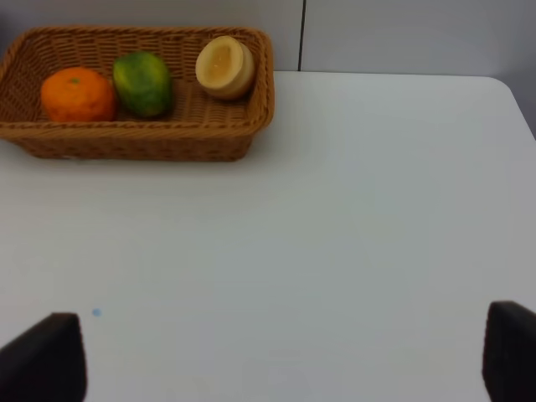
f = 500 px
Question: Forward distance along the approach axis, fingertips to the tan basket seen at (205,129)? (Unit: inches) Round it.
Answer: 14 inches

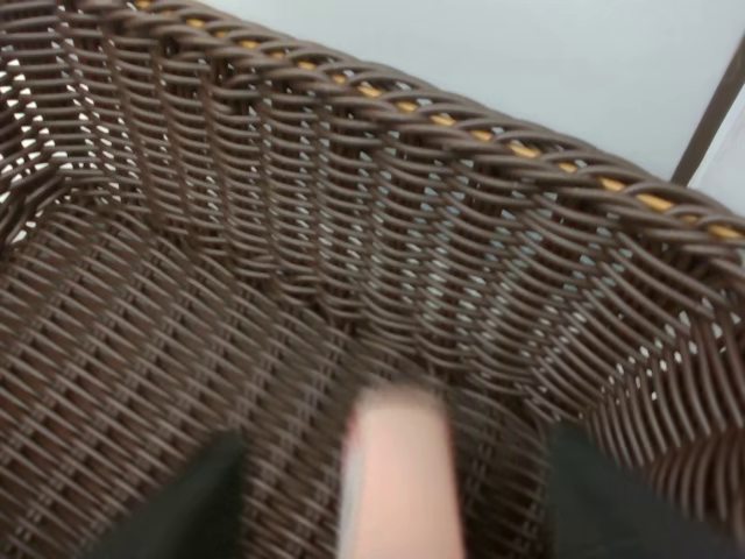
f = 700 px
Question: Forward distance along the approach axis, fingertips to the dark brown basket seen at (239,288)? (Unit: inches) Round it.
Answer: 6 inches

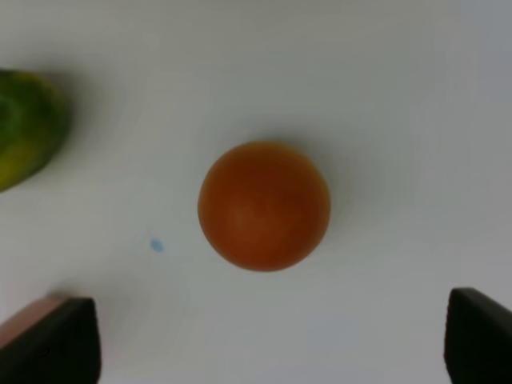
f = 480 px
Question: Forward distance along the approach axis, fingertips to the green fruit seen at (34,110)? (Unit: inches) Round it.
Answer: 5 inches

